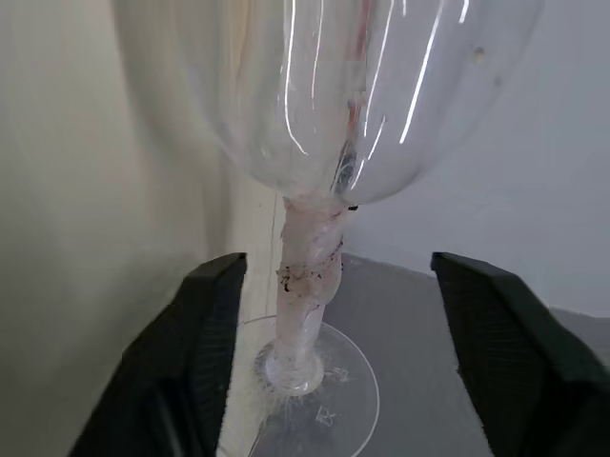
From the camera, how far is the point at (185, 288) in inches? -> 3.0 inches
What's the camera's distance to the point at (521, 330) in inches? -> 2.6 inches
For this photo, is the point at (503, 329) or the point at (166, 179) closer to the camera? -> the point at (503, 329)
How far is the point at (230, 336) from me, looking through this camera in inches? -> 3.2 inches
